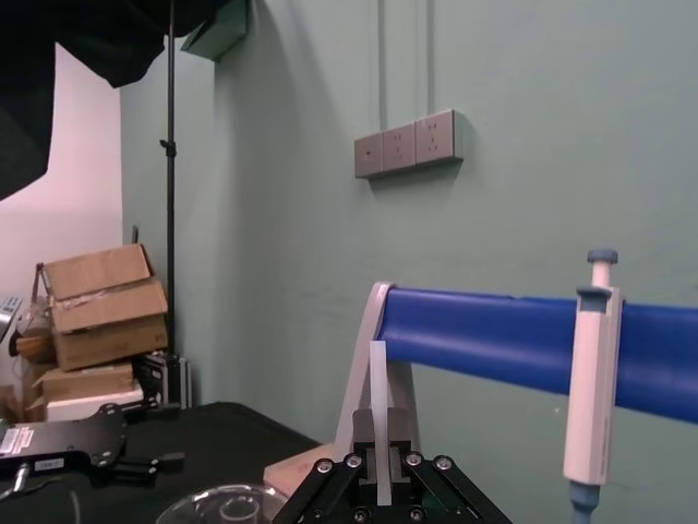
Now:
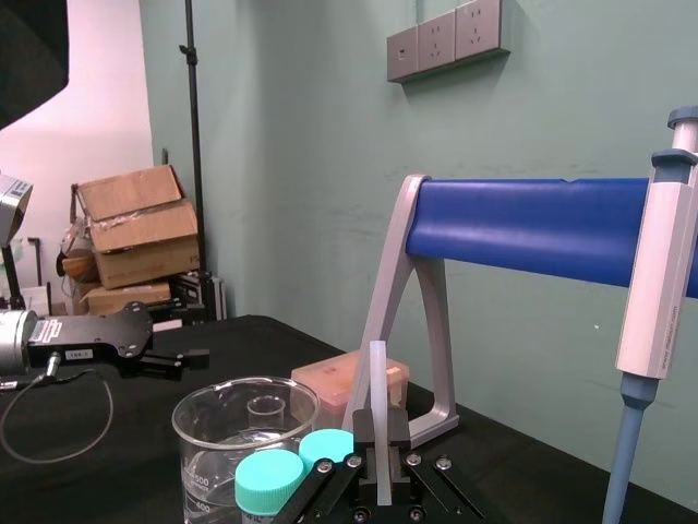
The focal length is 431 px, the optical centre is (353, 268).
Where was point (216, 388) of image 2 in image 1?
[194, 498]
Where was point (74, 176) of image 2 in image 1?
[39, 254]
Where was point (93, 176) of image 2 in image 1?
[60, 255]
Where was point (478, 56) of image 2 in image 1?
[435, 162]
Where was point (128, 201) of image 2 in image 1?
[94, 280]
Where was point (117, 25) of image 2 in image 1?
[96, 111]
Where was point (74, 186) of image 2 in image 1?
[40, 265]
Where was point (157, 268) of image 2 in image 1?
[120, 347]
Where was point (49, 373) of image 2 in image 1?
[17, 488]
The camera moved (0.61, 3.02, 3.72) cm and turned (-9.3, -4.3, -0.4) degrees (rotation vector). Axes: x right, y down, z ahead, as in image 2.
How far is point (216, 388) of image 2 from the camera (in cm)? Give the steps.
Match in image 1: (194, 498)
Lens distortion: small
With the camera's turn undone = (194, 498) rotated by (9.3, 4.3, 0.4) degrees = (238, 410)
Disparity in x = 238 − 216 = 22 px
Pixels from centre = 238 − 353 = -115 px
Depth = (focal length × move right − pixels from centre × move ahead) ÷ disparity = (431 × 0.61 − (-115) × 3.72) ÷ 22 = (262.91 − (-427.8)) ÷ 22 = 690.71 ÷ 22 = 31.4 cm
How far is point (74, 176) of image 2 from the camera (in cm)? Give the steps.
Match in image 1: (39, 254)
Lens distortion: small
With the camera's turn undone = (39, 254) rotated by (9.3, 4.3, 0.4) degrees = (81, 183)
Disparity in x = 81 − 74 = 7 px, too small to triangulate
Depth ≈ 229.7 cm
